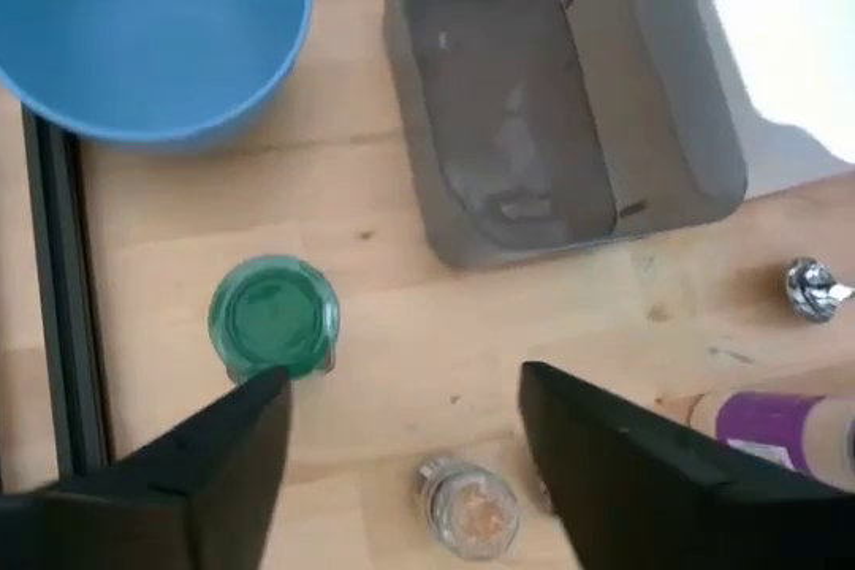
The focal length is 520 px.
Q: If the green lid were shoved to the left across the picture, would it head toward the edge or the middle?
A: the edge
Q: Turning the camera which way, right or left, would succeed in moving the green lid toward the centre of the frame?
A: left
